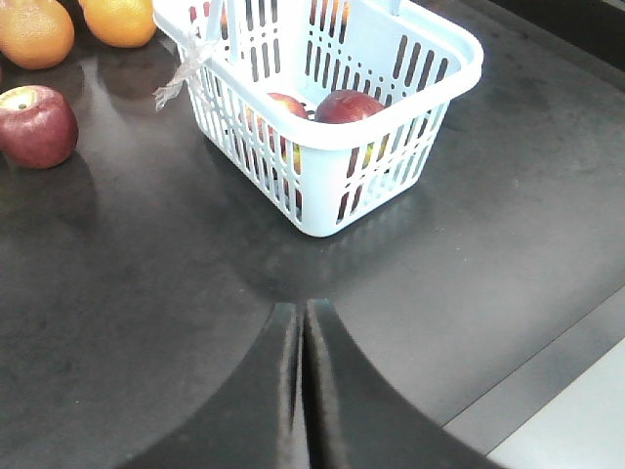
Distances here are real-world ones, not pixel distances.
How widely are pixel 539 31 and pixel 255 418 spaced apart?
0.805 m

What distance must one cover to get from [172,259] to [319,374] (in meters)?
0.369

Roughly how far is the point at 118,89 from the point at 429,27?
38.1 centimetres

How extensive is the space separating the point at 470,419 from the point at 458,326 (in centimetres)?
7.5

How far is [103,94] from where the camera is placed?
23.38 inches

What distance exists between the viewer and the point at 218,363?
0.371 metres

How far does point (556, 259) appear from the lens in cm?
44.2

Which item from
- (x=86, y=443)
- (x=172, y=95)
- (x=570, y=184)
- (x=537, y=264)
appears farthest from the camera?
(x=570, y=184)

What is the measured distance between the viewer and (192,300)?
40.6cm

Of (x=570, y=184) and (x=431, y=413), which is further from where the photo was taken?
(x=570, y=184)

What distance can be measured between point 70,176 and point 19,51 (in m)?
0.201

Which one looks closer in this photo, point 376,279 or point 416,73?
point 376,279

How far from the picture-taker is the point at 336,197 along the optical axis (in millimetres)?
398

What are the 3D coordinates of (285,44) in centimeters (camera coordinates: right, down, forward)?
(-1.4, -20.0, 57.0)

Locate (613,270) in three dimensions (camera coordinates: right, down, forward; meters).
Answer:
(0.285, 0.051, 0.435)

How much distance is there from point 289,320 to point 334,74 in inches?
20.30

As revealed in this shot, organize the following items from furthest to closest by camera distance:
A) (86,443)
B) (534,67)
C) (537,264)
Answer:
(534,67) > (537,264) > (86,443)

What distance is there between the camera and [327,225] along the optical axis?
1.410 feet

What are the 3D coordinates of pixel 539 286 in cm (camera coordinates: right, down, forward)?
(21.2, 6.4, 42.2)

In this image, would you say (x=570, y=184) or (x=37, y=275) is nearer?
(x=37, y=275)

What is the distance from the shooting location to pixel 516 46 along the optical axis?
68.9 centimetres

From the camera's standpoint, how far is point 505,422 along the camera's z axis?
1.116 feet

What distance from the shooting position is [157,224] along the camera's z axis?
460 mm
